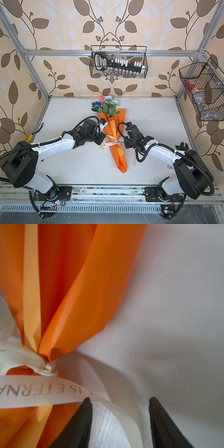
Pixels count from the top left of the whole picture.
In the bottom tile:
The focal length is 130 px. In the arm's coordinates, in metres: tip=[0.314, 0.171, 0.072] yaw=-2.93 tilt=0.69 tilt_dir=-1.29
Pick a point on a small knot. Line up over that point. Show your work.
Small knot: at (49, 370)
Where the gripper would land: (121, 388)
Error right in the image ≈ -0.069 m
Error up in the image ≈ 0.021 m
Image right, in the arm's axes = (cos(yaw), sin(yaw)) = (cos(-2.93), sin(-2.93)) = (-0.978, -0.210)
Image up, in the arm's axes = (-sin(yaw), cos(yaw)) = (0.210, -0.978)
Move = error right · image right + error up · image up = -0.069 · (-0.978, -0.210) + 0.021 · (0.210, -0.978) = (0.072, -0.006) m
Goal = tip + move = (0.314, 0.171) + (0.072, -0.006) = (0.386, 0.165) m
Length of the move = √(0.072² + (-0.006)²) = 0.072 m
Lined up before moving (within 0.02 m)? 0.072 ≥ 0.02, so no
